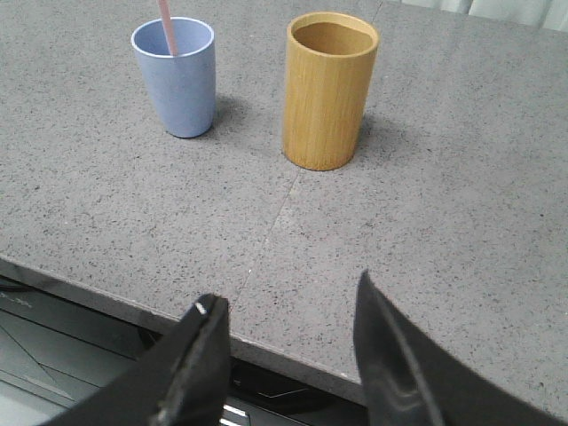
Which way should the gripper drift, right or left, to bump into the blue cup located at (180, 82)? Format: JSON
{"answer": "left"}
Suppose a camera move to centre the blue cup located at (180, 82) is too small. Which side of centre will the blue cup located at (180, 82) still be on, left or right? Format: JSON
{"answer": "left"}
